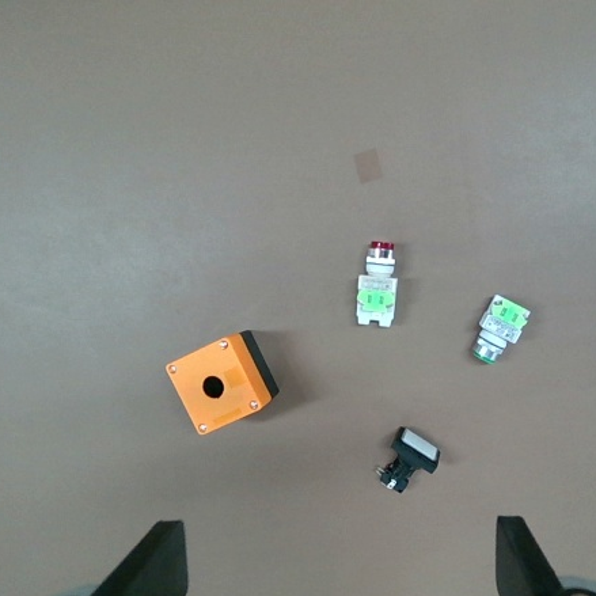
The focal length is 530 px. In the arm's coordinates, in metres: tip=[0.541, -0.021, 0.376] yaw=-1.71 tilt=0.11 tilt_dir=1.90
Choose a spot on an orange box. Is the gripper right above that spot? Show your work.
Orange box: pixel (224, 380)
Where the gripper would land: (405, 340)
Gap right in the picture ≈ -0.170 m
Gap up in the picture ≈ -0.030 m
Picture right, in the arm's axes = (cos(yaw), sin(yaw)) = (cos(-1.71), sin(-1.71)) = (-0.139, -0.990)
Picture up, in the arm's axes = (-sin(yaw), cos(yaw)) = (0.990, -0.139)
Move = gap right · picture right + gap up · picture up = -0.170 · (-0.139, -0.990) + (-0.030) · (0.990, -0.139) = (-0.006, 0.172) m
New position = tip + move = (0.541, -0.021) + (-0.006, 0.172) = (0.535, 0.151) m
Distance to move = √((-0.006)² + 0.172²) = 0.172 m
Lined up (within 0.02 m)? 0.172 ≥ 0.02, so no
